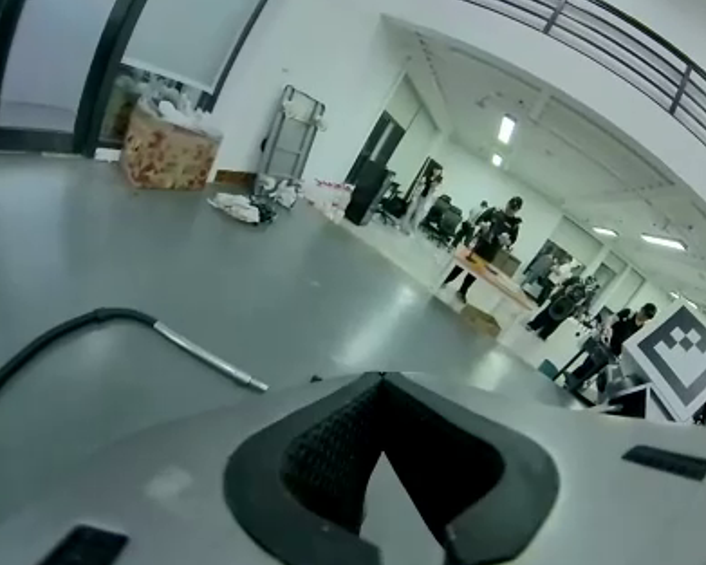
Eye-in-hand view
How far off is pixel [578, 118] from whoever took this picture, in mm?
2254 millimeters

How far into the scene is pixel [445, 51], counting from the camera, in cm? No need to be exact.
281 centimeters

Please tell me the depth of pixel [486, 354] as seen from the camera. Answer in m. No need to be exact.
2.26 meters

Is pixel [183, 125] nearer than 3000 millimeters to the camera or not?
yes

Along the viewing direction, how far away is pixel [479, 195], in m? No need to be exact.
6.21 meters

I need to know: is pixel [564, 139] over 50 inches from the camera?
yes

